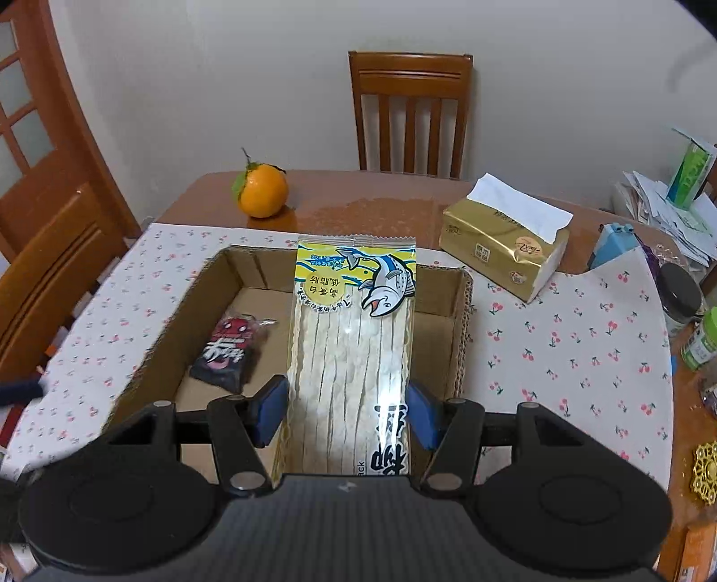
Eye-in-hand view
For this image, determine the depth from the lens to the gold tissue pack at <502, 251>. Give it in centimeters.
Roughly 31.4 centimeters
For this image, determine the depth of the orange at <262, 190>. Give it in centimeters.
Roughly 43.6 centimeters
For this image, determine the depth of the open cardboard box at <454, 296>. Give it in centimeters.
Roughly 29.8 centimeters
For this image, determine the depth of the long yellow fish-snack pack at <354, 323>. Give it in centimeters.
Roughly 14.7 centimeters
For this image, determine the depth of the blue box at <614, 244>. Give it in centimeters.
Roughly 28.8 centimeters
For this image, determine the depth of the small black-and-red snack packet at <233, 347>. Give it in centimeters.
Roughly 29.7 centimeters
